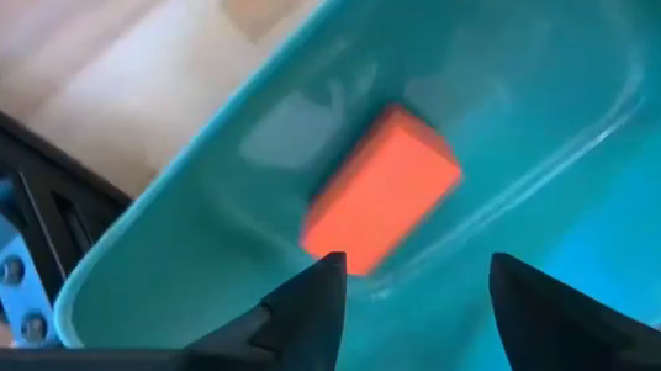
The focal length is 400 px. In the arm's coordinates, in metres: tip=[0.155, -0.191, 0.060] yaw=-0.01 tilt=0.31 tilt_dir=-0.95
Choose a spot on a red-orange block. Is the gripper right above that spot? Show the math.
Red-orange block: at (380, 190)
Going straight down, the gripper lands at: (396, 195)
Error right in the image ≈ -0.006 m
Error up in the image ≈ 0.002 m
Image right, in the arm's axes = (cos(yaw), sin(yaw)) = (cos(-0.01), sin(-0.01)) = (1.000, -0.010)
Image up, in the arm's axes = (-sin(yaw), cos(yaw)) = (0.010, 1.000)
Move = error right * image right + error up * image up = -0.006 * (1.000, -0.010) + 0.002 * (0.010, 1.000) = (-0.006, 0.002) m
Target = tip + move = (0.155, -0.191) + (-0.006, 0.002) = (0.149, -0.189) m
Distance to move = sqrt((-0.006)^2 + 0.002^2) = 0.006 m
Lined up (within 0.02 m)? 0.006 < 0.02, so yes
